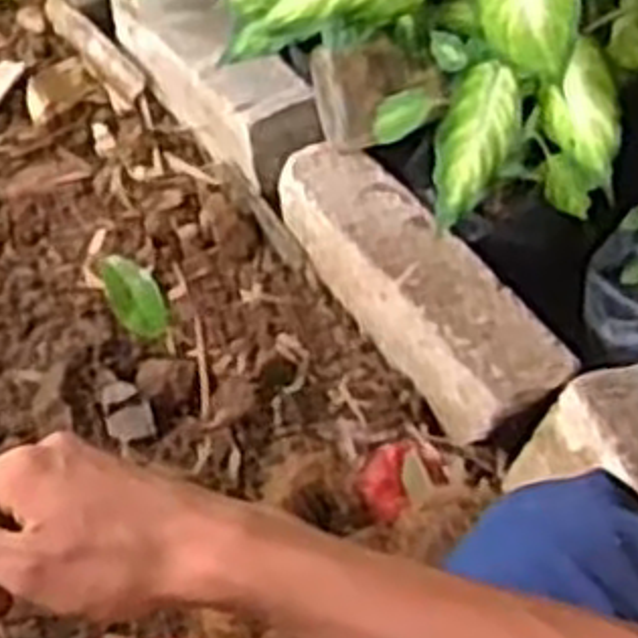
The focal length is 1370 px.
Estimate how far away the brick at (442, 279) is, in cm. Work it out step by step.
Edges: (306, 147), (525, 415)
Real span: about 28.9 cm
Apparent span = sqrt((525 - 306)^2 + (415 - 147)^2) = 346 px
Distance = focal length * real span / apparent span = 1370 * 28.9 / 346 = 114.4 cm
